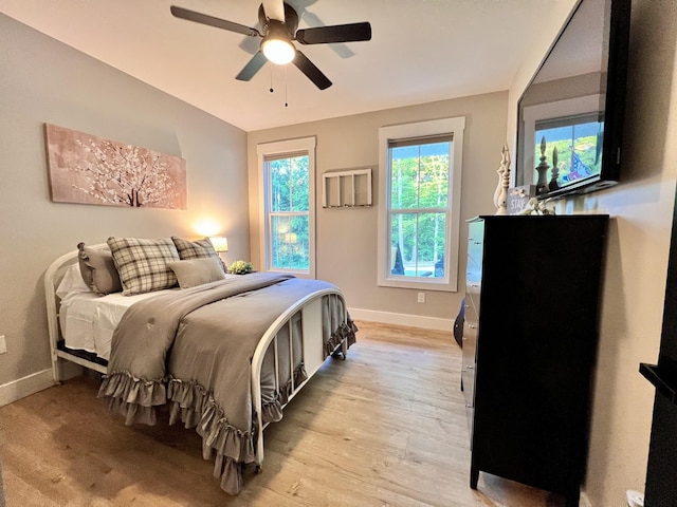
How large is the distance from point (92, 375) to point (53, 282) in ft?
2.67

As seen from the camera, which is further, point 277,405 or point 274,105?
point 274,105

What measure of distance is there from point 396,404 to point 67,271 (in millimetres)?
2651

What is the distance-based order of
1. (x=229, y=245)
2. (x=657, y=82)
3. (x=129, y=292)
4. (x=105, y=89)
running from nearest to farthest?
(x=657, y=82) → (x=129, y=292) → (x=105, y=89) → (x=229, y=245)

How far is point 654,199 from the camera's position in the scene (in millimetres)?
813

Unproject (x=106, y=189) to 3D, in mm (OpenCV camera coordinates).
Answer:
(-2026, -559, 2352)

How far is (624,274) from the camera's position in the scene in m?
0.93

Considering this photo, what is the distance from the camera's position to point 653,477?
0.59m

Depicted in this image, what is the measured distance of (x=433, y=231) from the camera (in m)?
3.20

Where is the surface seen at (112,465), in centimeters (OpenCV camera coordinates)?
(-116, 109, 138)

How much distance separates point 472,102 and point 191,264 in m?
3.21

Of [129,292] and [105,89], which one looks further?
[105,89]

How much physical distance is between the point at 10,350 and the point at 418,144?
399 cm

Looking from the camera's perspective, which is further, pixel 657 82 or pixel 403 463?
pixel 403 463

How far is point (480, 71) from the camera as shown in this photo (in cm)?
244

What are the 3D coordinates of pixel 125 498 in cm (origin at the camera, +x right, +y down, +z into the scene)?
(-96, 111, 122)

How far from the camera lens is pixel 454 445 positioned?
60.2 inches

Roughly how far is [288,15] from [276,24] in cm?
18

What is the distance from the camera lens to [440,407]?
6.06ft

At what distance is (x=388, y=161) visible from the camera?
3277 mm

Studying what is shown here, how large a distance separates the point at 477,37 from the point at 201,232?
3.29m

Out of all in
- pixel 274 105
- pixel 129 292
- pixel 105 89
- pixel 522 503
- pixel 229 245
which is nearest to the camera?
pixel 522 503

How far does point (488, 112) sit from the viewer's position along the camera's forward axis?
2.83 m
